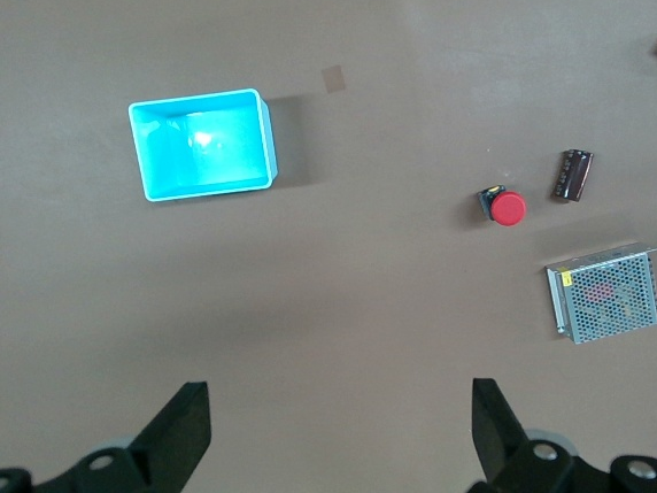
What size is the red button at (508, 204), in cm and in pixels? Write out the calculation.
Real size ≈ 3.9 cm
Edge pixels: (508, 191), (508, 225)
Size in pixels = 225 − 191 = 34 px
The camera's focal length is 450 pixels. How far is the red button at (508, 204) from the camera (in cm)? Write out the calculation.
Depth = focal length × real size / size in pixels = 450 × 3.9 / 34 = 51.6 cm
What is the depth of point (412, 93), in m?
0.551
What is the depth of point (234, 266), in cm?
58.7
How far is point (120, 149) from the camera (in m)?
0.561
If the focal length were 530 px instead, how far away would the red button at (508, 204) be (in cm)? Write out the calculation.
Depth = focal length × real size / size in pixels = 530 × 3.9 / 34 = 60.8 cm
